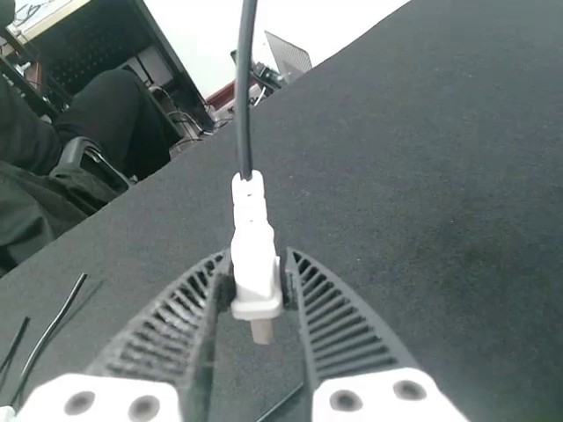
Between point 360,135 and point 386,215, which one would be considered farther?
point 360,135

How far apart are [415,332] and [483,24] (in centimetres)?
30.1

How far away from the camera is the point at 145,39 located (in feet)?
5.506

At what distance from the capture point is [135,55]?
170.3 cm

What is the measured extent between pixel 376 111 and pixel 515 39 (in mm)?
133

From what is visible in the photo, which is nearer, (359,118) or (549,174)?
(549,174)

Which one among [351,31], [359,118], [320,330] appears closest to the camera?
[320,330]

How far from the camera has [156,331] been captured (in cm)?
8.8

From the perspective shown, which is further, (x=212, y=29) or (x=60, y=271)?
(x=212, y=29)

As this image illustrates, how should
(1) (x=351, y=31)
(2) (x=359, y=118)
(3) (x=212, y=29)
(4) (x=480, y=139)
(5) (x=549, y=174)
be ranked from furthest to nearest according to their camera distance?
1. (3) (x=212, y=29)
2. (1) (x=351, y=31)
3. (2) (x=359, y=118)
4. (4) (x=480, y=139)
5. (5) (x=549, y=174)

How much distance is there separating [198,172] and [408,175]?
0.214 meters

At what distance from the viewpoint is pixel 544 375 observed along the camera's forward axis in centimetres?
21.0

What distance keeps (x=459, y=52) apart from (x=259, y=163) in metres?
0.212

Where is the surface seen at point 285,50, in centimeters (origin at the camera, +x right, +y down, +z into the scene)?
(2.8, -48.5, 125.7)

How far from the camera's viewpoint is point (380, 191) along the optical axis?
1.038 feet

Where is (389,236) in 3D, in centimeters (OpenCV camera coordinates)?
(8.2, 2.3, 29.1)

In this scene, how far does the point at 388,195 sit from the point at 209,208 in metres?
0.167

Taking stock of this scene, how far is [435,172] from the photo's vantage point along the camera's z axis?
0.307 metres

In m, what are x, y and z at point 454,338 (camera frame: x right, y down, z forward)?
(0.105, 0.079, 0.237)

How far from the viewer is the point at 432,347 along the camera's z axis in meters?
0.239

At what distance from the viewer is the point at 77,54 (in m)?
1.618

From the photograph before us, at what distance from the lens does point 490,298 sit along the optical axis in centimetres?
24.2

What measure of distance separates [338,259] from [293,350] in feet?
0.236
